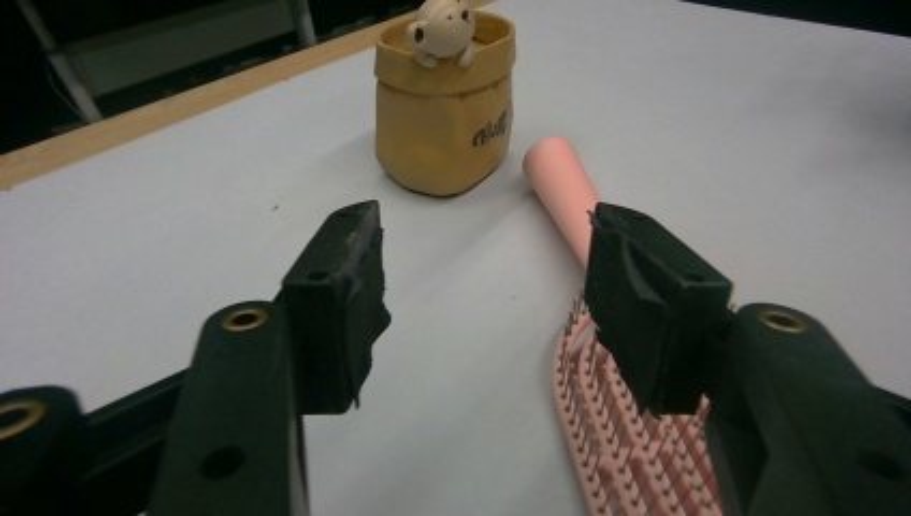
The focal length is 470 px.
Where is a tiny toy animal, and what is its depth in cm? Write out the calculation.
Location: (441, 26)
Endpoints: (407, 34), (471, 34)
Size in pixels = 471 − 407 = 64 px
Real size ≈ 2.9 cm
Depth = focal length × real size / size in pixels = 470 × 2.9 / 64 = 21.3 cm
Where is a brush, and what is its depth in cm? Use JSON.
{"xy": [600, 377], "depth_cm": 16.9}
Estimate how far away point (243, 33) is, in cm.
157.8
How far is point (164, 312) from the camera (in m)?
0.208
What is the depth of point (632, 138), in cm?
30.7
